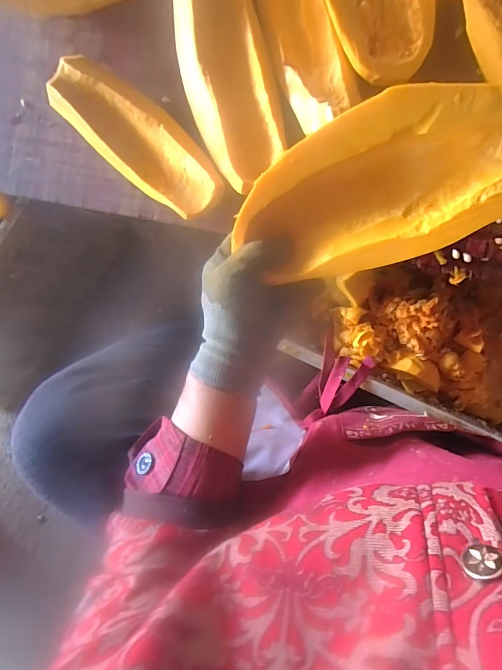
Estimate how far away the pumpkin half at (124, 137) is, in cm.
40.6
